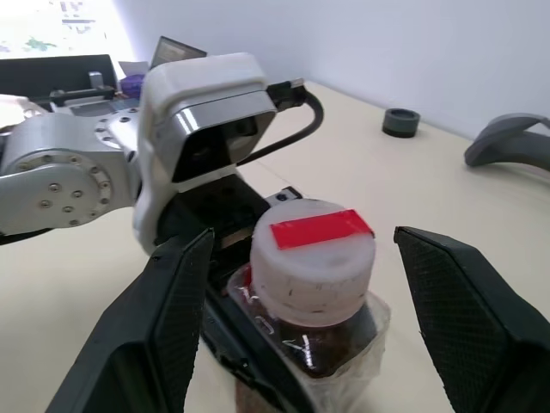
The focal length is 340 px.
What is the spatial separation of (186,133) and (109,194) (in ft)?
0.38

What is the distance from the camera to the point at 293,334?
0.381ft

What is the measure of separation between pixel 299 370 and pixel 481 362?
0.06m

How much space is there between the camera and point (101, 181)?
0.20 metres

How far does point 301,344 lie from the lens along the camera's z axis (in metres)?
0.12

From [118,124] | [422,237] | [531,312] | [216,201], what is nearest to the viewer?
[531,312]

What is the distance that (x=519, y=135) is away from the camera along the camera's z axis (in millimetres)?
468

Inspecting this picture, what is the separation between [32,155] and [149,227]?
7.0cm

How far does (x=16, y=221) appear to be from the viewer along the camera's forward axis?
187 millimetres

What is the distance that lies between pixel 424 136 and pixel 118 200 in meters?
0.56

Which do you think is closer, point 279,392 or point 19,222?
point 279,392

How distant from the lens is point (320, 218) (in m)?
0.11

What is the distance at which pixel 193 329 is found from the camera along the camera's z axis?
0.08 metres

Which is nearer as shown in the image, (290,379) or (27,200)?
(290,379)

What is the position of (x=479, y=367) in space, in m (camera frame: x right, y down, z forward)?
(0.040, 0.031, 0.064)

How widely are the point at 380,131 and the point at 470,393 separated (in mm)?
605

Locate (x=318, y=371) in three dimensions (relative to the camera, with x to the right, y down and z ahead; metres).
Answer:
(0.016, 0.055, 0.113)

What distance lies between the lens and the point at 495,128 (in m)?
0.46

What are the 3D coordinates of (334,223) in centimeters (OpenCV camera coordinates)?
(2.1, 0.6, 11.4)

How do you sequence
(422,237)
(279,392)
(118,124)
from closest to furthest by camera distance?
(422,237) < (279,392) < (118,124)

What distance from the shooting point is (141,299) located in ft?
0.21

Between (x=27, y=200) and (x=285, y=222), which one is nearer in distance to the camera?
(x=285, y=222)

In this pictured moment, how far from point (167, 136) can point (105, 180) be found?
0.10m
